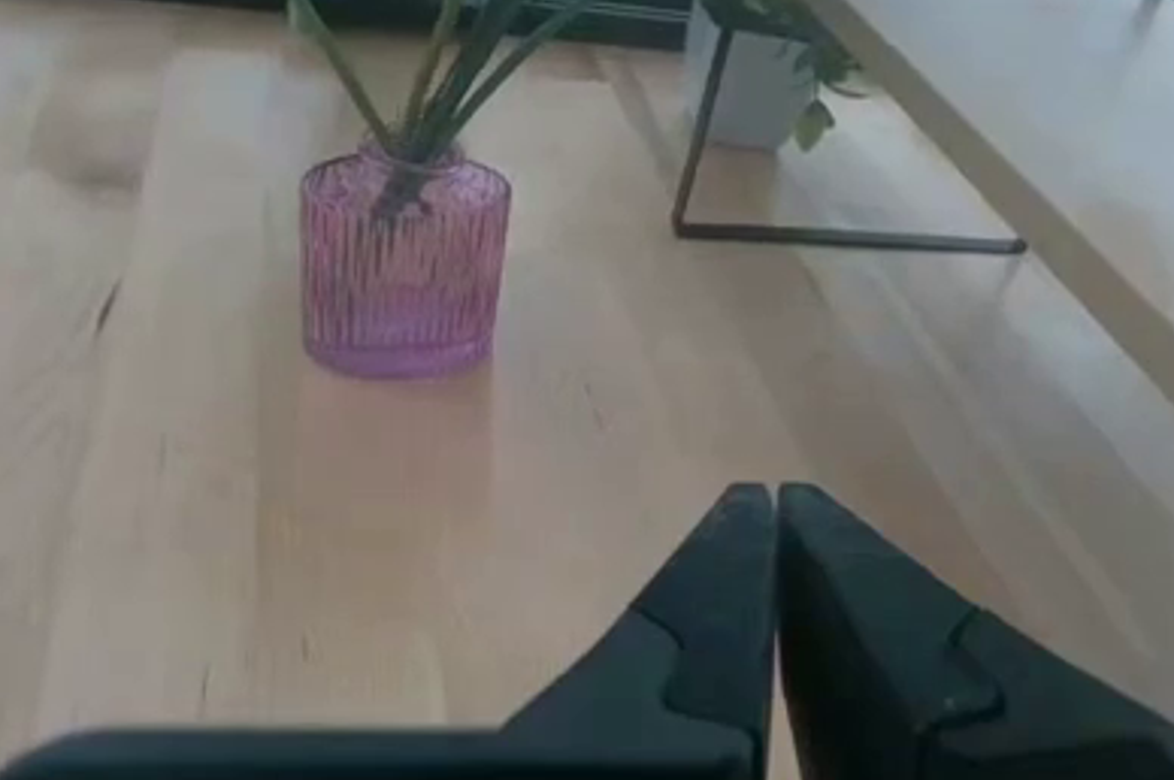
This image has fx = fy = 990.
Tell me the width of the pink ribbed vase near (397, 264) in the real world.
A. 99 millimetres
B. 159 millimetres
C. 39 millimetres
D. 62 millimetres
D.
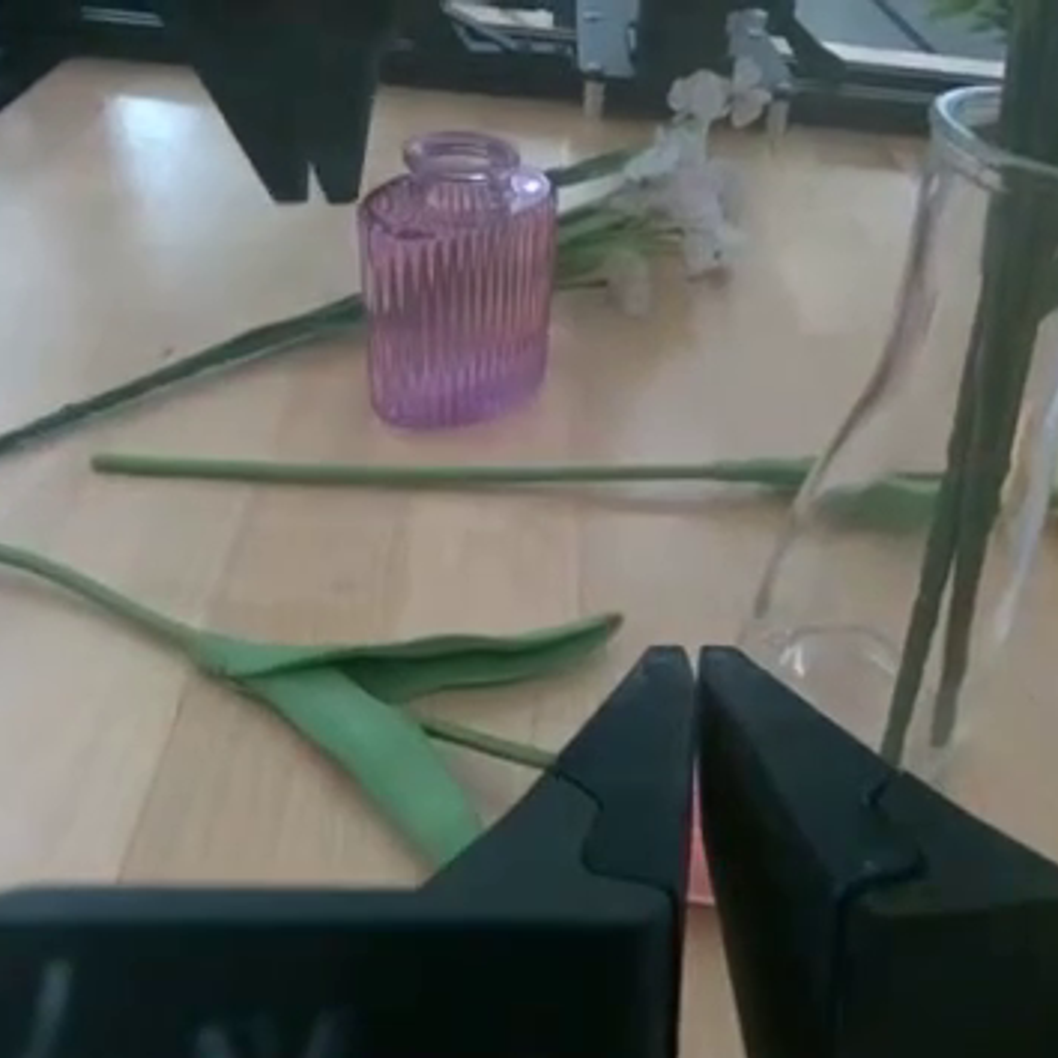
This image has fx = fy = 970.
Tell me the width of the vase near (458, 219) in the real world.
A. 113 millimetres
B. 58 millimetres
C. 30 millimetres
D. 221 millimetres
B.
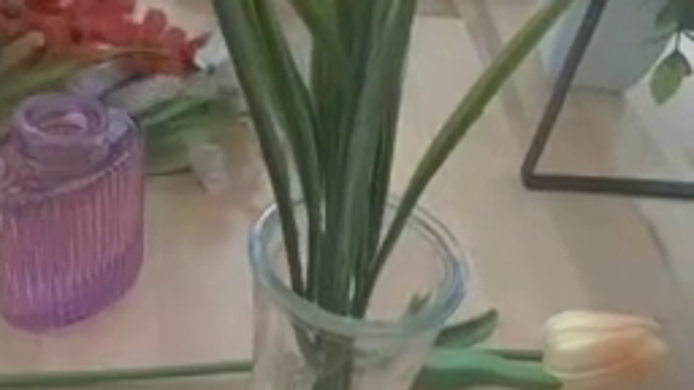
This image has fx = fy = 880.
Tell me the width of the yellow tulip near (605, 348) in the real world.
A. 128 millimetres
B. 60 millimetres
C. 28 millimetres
C.
